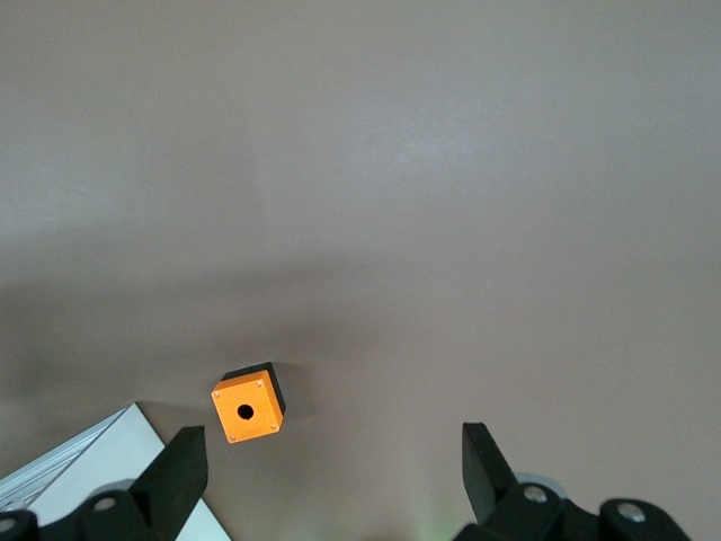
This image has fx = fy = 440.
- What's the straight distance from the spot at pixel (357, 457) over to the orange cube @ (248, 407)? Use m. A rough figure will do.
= 0.19
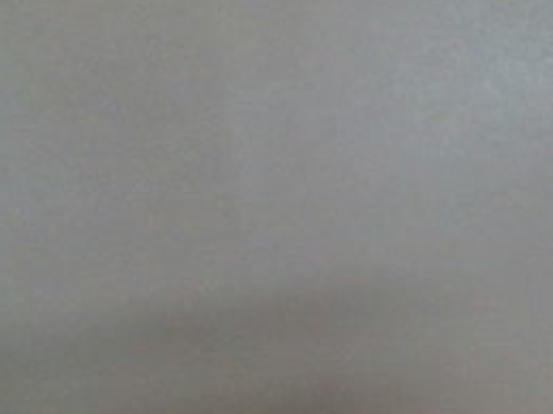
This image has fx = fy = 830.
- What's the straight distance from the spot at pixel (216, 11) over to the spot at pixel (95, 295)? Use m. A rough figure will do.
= 0.23
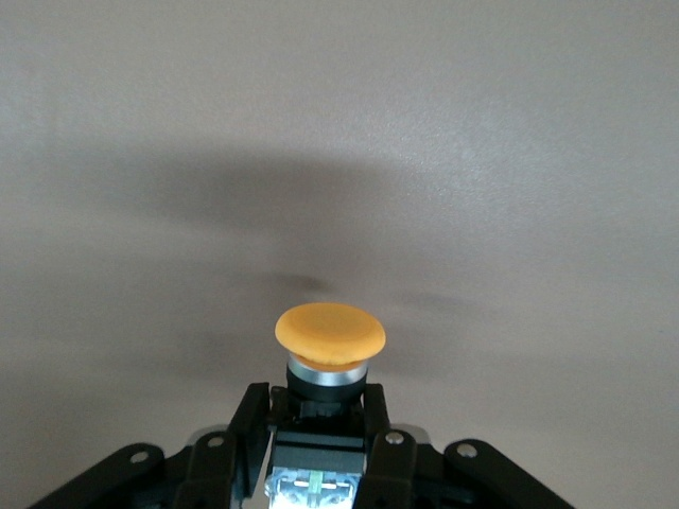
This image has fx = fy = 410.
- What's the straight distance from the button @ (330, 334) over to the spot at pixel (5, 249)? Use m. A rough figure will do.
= 0.19
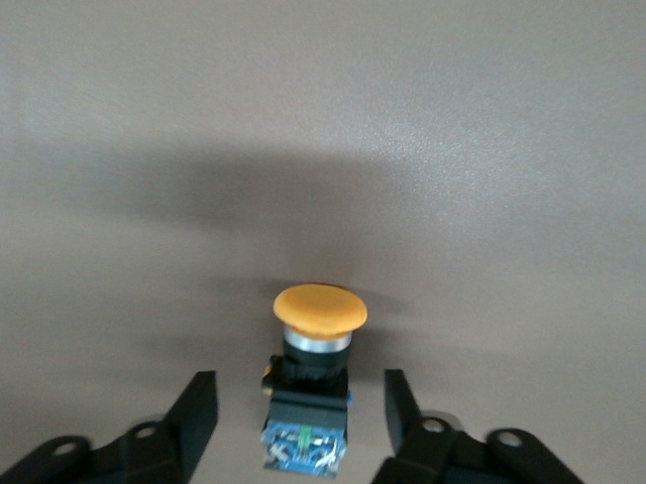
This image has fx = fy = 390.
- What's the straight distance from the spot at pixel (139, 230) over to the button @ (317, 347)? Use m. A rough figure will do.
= 0.10
